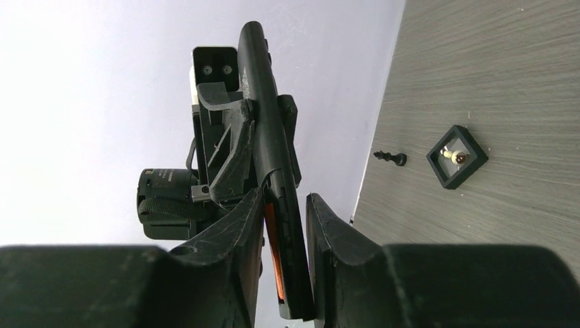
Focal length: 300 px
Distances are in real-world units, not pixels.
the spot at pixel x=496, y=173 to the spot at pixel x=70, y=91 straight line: 73 cm
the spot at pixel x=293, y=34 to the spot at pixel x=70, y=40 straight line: 44 cm
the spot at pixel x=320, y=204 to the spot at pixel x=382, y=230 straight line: 50 cm
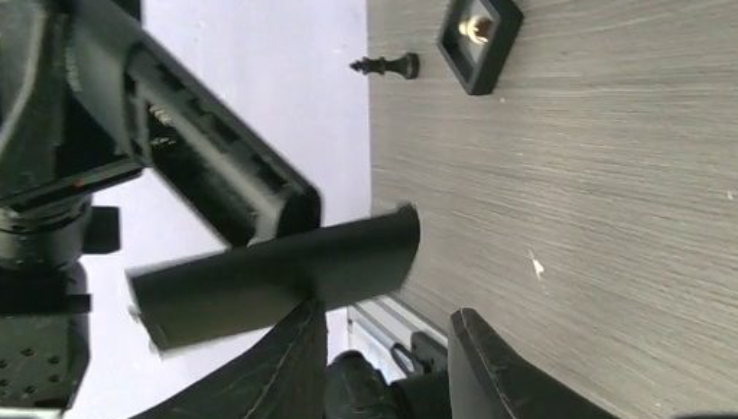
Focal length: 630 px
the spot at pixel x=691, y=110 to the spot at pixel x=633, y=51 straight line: 5 cm
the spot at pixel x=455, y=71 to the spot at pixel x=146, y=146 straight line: 36 cm
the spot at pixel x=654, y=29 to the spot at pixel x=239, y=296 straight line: 29 cm
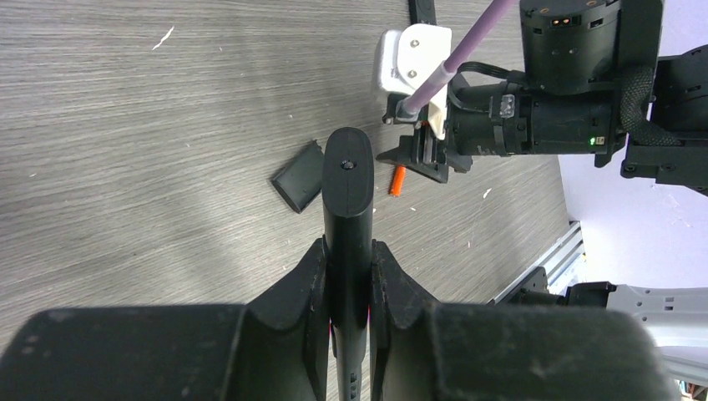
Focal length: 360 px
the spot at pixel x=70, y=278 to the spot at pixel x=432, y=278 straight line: 36 cm
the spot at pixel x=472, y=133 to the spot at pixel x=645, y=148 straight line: 11 cm
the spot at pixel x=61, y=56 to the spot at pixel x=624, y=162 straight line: 36 cm
